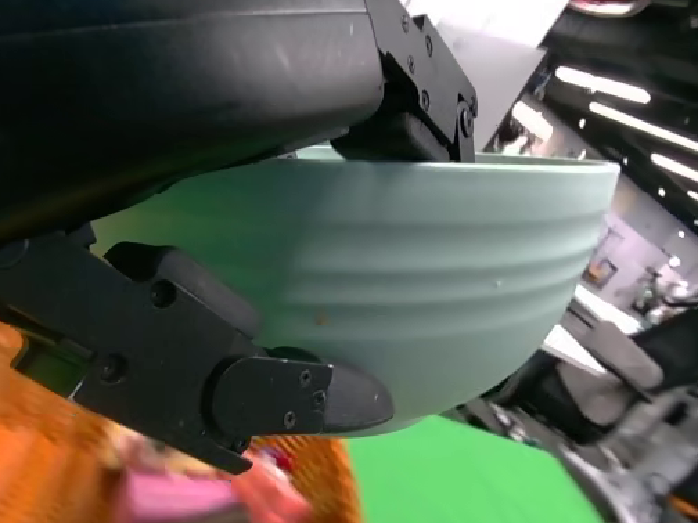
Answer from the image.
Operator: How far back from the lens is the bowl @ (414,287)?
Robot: ~0.11m
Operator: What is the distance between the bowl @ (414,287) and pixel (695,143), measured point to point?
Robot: ~6.13m
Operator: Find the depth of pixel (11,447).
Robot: ~0.33m
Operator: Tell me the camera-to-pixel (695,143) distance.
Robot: ~5.06m
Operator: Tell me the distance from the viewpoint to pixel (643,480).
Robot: ~2.20m
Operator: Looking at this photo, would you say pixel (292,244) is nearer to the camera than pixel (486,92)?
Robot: yep
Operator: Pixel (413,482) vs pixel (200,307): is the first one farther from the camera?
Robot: yep
